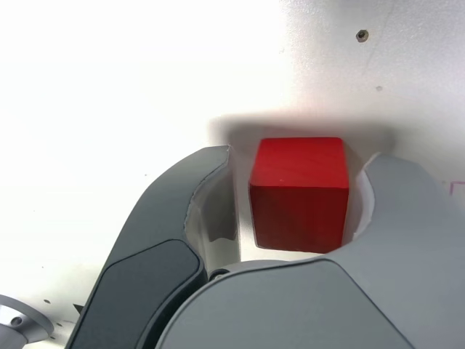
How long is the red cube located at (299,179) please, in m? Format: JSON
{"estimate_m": 0.054}
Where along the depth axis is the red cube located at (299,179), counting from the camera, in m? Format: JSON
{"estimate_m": 0.114}
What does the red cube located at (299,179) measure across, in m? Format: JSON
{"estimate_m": 0.038}
